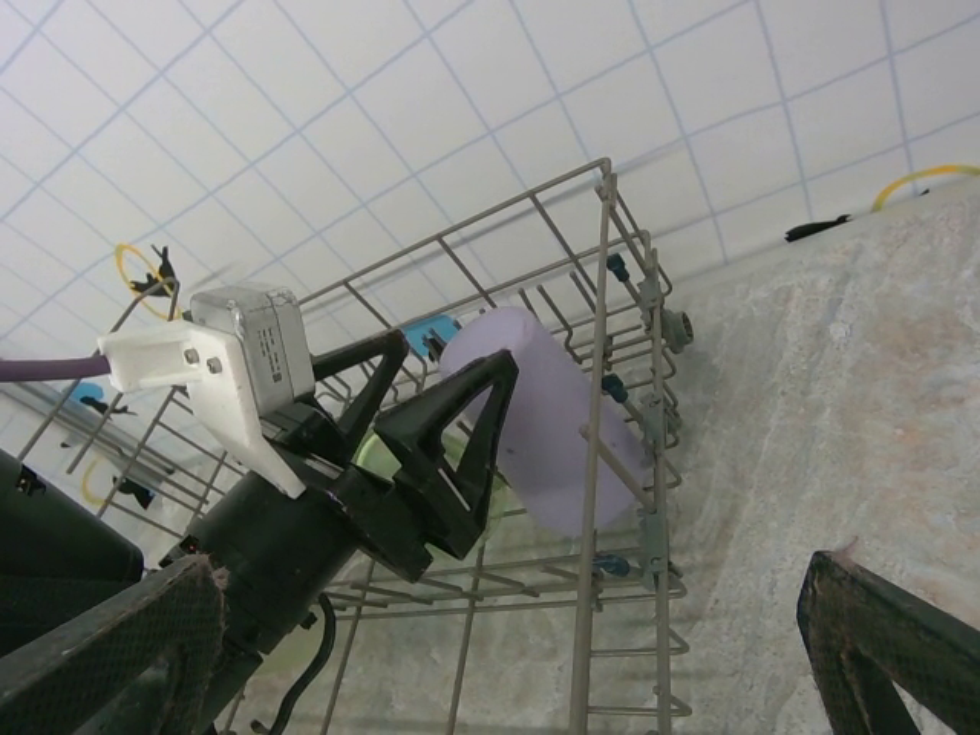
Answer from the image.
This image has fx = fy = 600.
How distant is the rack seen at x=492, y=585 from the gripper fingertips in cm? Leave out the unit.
37.2
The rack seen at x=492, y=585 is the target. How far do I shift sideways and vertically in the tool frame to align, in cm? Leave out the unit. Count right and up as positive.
(-0.8, -26.7)
